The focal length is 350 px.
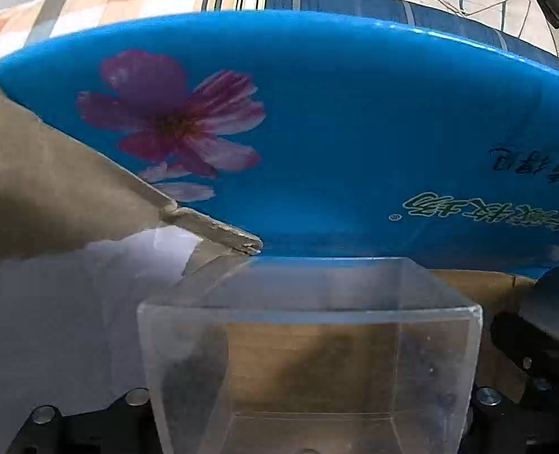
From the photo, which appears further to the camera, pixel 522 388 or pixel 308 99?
pixel 522 388

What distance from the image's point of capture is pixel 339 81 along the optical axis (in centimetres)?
6.6

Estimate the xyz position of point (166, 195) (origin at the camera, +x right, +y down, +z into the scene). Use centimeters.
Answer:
(-3.9, -1.1, 11.4)

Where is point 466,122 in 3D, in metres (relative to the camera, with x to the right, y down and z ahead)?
(0.044, -0.026, 0.071)

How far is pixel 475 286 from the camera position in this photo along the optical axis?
0.519 feet

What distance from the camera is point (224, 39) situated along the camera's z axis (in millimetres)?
59

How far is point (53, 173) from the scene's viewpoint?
81 millimetres

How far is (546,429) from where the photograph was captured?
0.055 m

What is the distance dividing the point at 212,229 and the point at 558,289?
0.528 ft

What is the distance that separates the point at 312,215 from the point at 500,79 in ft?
0.256

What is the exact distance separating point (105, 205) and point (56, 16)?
0.651 feet

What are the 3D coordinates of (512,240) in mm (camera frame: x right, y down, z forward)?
(102, 5, 126)

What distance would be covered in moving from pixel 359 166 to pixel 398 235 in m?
0.051

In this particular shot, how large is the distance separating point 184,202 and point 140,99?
0.051m

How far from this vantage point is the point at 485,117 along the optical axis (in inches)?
2.68

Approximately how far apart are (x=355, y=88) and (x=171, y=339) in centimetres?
7.1

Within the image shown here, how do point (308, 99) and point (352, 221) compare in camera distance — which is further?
point (352, 221)

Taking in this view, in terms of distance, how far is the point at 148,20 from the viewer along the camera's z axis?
0.187 feet

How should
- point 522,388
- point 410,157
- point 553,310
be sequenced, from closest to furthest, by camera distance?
point 410,157 < point 553,310 < point 522,388

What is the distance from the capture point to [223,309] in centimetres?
7.1

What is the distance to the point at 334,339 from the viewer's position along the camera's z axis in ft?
0.445

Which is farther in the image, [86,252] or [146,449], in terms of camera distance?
[86,252]

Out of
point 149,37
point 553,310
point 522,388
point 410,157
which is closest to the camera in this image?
point 149,37
